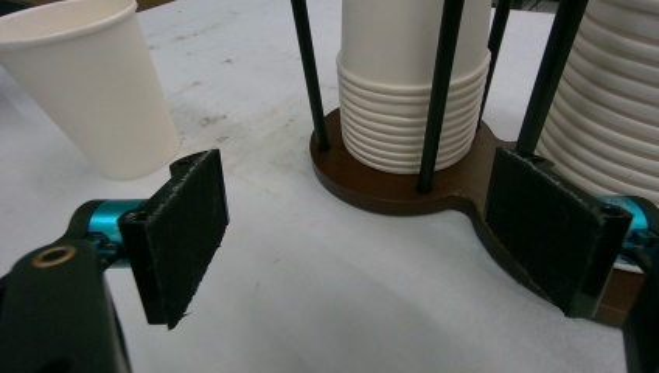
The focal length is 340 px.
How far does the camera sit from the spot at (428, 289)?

The distance between the lens and the spot at (428, 289) is 139 millimetres.

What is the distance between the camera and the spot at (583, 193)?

In this image, the depth of the spot at (583, 193) is roughly 72 millimetres.

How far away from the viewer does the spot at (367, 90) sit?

The scene depth at the spot at (367, 90) is 154 millimetres.

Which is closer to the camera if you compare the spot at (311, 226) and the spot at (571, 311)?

Comparing how far the spot at (311, 226) and the spot at (571, 311) are from the camera, the nearer is the spot at (571, 311).

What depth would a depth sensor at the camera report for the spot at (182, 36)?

Measured from the camera, the spot at (182, 36) is 422 millimetres away.

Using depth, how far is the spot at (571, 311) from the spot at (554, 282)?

The spot at (571, 311) and the spot at (554, 282) sit about 7 millimetres from each other.

